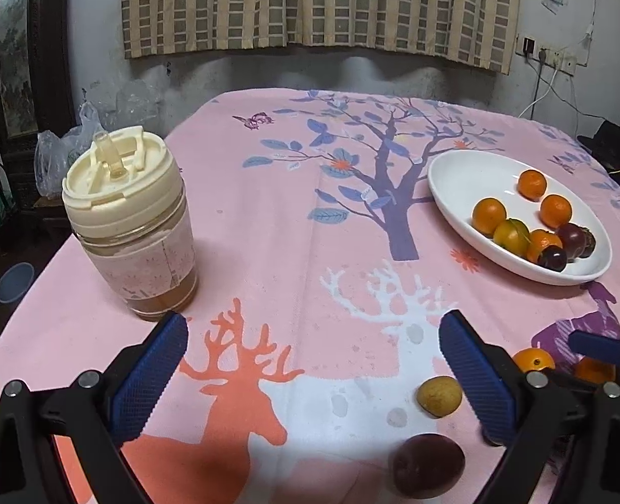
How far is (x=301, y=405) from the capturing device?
0.172m

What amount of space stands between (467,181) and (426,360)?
0.266m

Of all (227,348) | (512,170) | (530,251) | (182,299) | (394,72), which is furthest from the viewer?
(394,72)

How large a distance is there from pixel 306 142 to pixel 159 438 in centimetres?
40.4

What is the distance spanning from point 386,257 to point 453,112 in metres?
0.514

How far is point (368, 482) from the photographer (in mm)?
136

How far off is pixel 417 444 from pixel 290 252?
7.25 inches

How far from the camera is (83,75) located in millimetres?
961

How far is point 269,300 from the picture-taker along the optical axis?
231 mm

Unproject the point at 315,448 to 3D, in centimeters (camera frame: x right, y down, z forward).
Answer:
(0.3, 11.3, 15.2)

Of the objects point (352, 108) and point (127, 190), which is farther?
point (352, 108)

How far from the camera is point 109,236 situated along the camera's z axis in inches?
5.78

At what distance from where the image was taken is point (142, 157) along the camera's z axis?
0.537 feet

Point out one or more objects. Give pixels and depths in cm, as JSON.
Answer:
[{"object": "lidded cup", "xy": [135, 219], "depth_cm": 15.0}]

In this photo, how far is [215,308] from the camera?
223mm

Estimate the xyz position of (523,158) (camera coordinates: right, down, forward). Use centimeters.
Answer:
(39.2, -16.3, 45.4)

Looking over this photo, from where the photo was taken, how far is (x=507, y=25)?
66.8cm

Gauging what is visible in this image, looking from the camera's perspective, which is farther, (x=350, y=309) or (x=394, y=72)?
(x=394, y=72)
